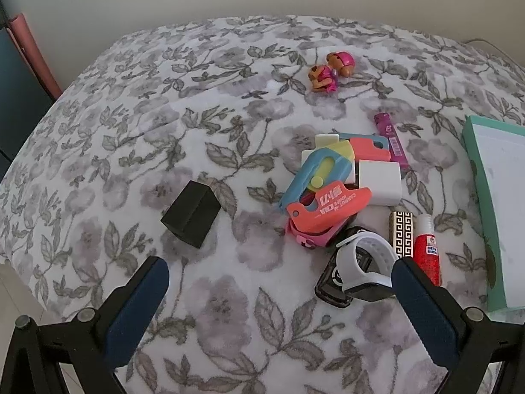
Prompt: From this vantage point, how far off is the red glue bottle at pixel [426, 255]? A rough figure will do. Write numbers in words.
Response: one hundred ninety-seven millimetres

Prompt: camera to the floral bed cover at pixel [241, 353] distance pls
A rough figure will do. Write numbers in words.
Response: one hundred eighty-nine millimetres

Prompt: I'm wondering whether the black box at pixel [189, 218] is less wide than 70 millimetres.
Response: yes

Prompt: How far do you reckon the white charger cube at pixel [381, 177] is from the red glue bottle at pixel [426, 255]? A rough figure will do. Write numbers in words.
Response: eighty-four millimetres

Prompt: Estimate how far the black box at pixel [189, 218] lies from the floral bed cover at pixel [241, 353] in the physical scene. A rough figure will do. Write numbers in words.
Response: one hundred twenty-nine millimetres

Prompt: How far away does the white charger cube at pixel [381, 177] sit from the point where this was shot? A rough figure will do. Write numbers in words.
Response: two hundred thirty-seven millimetres

